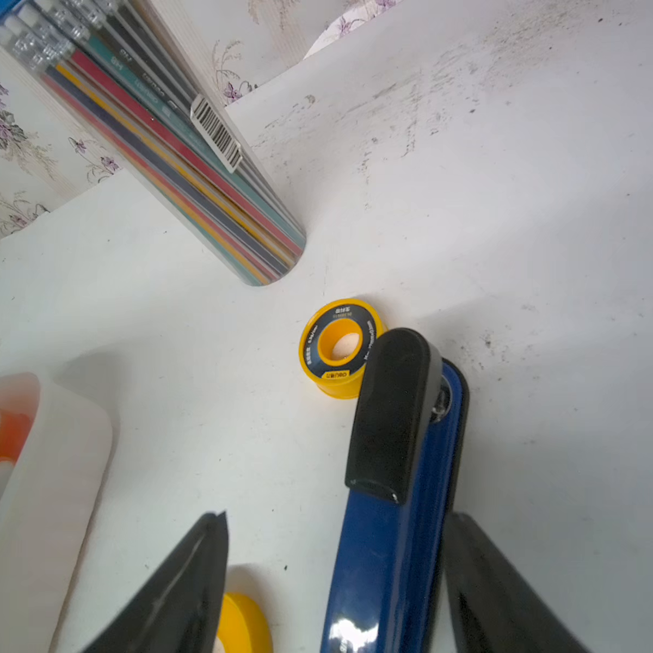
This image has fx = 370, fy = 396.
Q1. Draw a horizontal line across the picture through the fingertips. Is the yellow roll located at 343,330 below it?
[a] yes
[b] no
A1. [b] no

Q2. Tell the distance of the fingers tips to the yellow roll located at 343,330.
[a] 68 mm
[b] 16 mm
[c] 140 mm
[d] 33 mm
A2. [c] 140 mm

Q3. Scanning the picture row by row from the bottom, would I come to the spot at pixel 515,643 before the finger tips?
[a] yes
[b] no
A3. [a] yes

